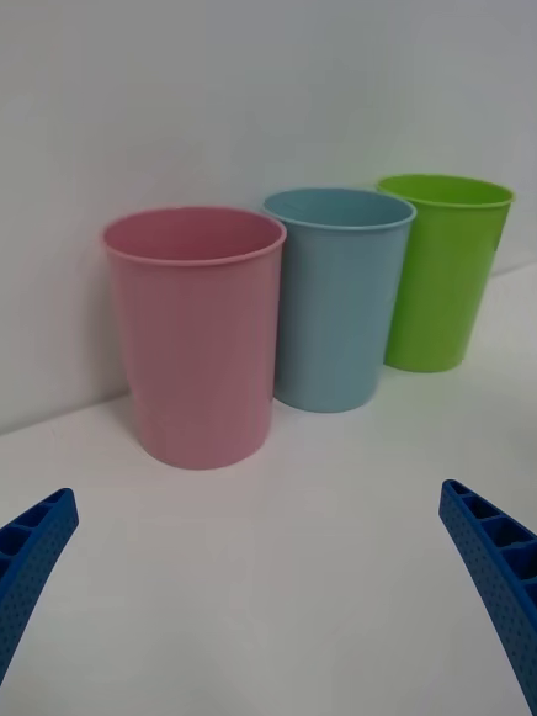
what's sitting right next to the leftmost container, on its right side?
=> A light blue container is right next to it.
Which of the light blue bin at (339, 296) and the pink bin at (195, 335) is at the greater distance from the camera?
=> the light blue bin
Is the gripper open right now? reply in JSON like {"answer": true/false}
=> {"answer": true}
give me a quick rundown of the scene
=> Three plain round containers, pink, light blue and green, stand in a row on a white surface against a pale wall. Two blue gripper fingers show at the lower left and right edges, with nothing between them but bare surface.
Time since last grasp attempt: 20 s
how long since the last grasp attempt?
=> 20 s
